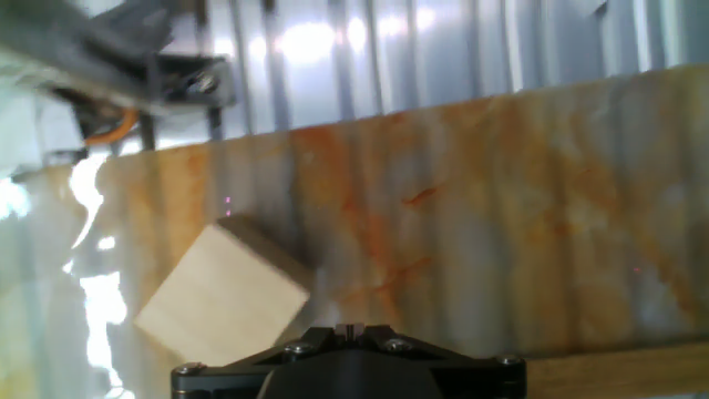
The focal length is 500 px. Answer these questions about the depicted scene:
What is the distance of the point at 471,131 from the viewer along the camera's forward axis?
30.2 centimetres

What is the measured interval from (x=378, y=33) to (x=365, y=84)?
0.031m

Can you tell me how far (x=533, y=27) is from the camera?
302 mm

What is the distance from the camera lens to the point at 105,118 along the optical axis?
0.276 m

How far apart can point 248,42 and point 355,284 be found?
0.158 m

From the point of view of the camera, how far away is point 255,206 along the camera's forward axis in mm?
301

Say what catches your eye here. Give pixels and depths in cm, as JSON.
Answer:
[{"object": "cube", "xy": [222, 294], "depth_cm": 24.1}]

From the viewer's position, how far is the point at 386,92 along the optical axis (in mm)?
301

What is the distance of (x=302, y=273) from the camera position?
0.283m

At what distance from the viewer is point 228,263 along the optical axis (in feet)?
0.790

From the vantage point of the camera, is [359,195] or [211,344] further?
[359,195]

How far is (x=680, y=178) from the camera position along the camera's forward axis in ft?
1.002

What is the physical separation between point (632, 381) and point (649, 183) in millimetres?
119

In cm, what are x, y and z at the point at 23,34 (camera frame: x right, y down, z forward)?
(-10.4, -5.0, 15.6)

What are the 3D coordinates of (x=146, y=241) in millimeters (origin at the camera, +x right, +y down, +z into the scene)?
(-126, 27, 299)

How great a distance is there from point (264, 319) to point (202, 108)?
12.8cm

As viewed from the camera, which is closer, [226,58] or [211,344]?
[211,344]

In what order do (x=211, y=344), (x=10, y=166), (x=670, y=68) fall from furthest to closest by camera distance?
(x=670, y=68) > (x=10, y=166) > (x=211, y=344)
